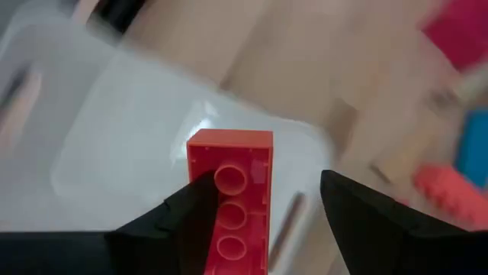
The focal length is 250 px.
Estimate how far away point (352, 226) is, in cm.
8.0
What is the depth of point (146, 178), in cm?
21.6
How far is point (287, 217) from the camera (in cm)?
23.0
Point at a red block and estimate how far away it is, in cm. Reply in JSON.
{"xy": [443, 184], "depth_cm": 21.7}
